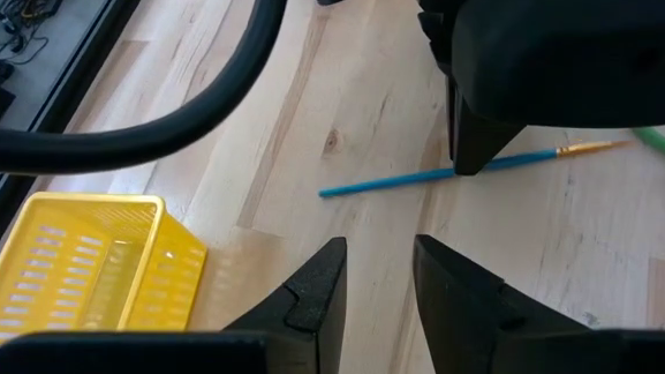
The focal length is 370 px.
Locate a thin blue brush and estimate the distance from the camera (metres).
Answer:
[400, 180], 0.216 metres

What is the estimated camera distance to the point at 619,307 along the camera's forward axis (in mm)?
157

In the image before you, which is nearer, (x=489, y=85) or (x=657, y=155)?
(x=489, y=85)

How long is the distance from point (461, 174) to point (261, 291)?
13.2cm

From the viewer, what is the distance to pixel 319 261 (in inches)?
3.39

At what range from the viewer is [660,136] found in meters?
0.17

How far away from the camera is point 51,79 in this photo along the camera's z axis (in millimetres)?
2195

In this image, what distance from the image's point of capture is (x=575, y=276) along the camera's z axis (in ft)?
0.55

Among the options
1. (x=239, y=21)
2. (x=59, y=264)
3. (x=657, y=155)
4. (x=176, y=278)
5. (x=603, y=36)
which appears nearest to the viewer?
(x=603, y=36)

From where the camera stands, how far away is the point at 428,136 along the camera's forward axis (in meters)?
0.22

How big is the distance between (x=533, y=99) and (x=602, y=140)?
14.1 centimetres

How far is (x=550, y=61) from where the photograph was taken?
0.246ft

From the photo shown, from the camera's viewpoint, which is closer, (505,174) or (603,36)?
(603,36)

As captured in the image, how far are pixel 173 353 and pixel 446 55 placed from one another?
0.453 ft

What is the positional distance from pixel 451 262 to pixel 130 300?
16.5 cm

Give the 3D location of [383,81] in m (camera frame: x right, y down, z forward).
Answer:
(0.034, -0.070, 0.248)

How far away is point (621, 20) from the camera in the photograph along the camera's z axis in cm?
7.1

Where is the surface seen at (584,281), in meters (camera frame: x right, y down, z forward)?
(0.115, 0.043, 0.165)
